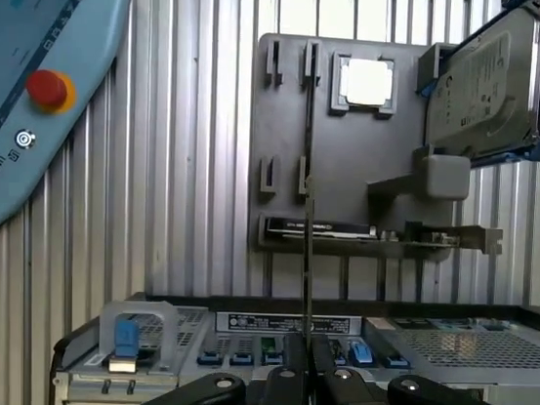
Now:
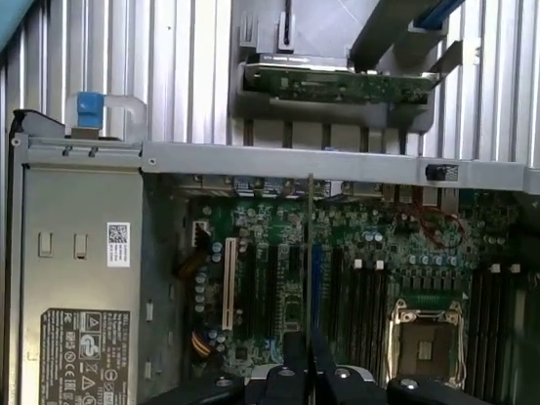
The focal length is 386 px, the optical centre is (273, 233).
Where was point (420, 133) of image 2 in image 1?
[436, 262]
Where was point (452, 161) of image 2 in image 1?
[477, 385]
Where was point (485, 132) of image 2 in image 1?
[501, 259]
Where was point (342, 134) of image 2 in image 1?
[360, 265]
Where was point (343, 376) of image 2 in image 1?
on the gripper
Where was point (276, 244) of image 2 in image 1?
hidden
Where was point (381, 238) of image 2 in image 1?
hidden
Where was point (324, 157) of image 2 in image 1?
hidden
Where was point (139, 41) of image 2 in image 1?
[159, 177]
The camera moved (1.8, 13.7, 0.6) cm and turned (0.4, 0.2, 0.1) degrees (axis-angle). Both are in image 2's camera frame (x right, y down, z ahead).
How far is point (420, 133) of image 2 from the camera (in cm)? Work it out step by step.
In image 1: (436, 262)
Lens distortion: small
Without the rotation = (436, 262) rotated by (-0.4, -0.2, -0.1) degrees = (435, 264)
Shift in y = 264 - 133 = 131 px
Pixels from centre = 264 - 233 = 31 px
Depth = (focal length * move down - pixels from centre * move ahead) / shift = (386 * 13.7 - 31 * 0.6) / 131 = (5288.2 - 18.6) / 131 = 5269.6 / 131 = 40.2 cm
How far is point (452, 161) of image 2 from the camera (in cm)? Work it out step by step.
In image 1: (477, 385)
Lens distortion: small
Without the rotation = (477, 385) rotated by (-0.4, -0.2, -0.1) degrees = (476, 387)
Shift in y = 387 - 161 = 226 px
Pixels from centre = 387 - 233 = 154 px
Depth = (focal length * move down - pixels from centre * move ahead) / shift = (386 * 13.7 - 154 * 0.6) / 226 = (5288.2 - 92.4) / 226 = 5195.8 / 226 = 23.0 cm
